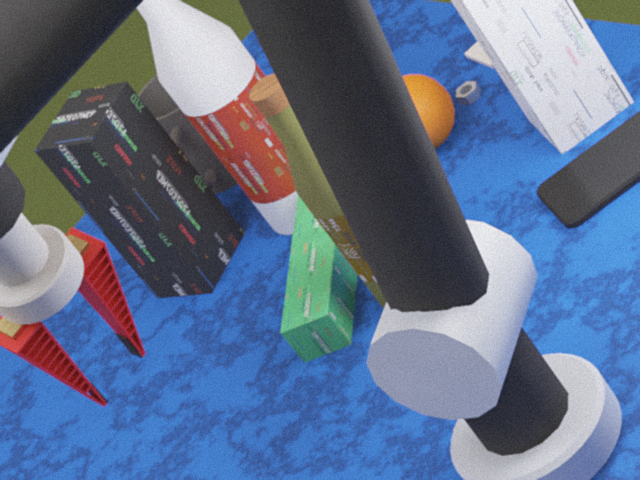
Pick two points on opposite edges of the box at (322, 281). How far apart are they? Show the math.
Actual size ≈ 5.8 cm
Endpoints: (287, 277), (355, 286)
Apparent size = √((355 - 287)² + (286 - 277)²) = 69 px
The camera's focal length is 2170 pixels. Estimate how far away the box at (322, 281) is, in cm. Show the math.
Distance from the camera = focal length · actual size / apparent size = 2170 · 5.8 / 69 = 182.4 cm
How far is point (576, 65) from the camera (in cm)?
176.8
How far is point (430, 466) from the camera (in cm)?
161.4
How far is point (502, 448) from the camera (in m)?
1.519
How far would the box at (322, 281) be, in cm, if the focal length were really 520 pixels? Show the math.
Distance from the camera = focal length · actual size / apparent size = 520 · 5.8 / 69 = 43.7 cm
